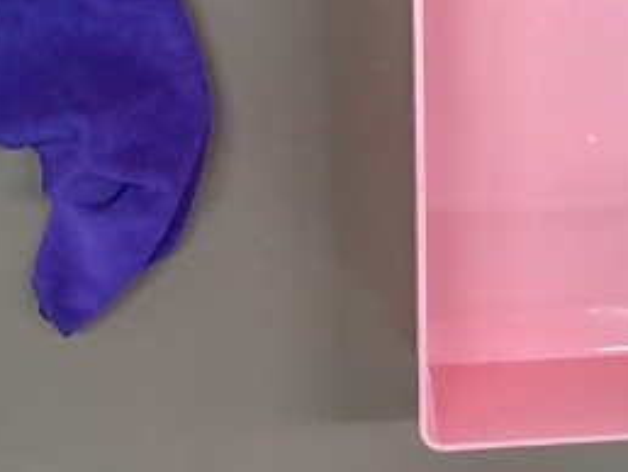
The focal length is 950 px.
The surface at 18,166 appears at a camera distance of 61cm.
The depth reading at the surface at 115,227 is 58cm.
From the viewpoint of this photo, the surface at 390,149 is 61cm away.
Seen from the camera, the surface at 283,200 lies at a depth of 62cm.
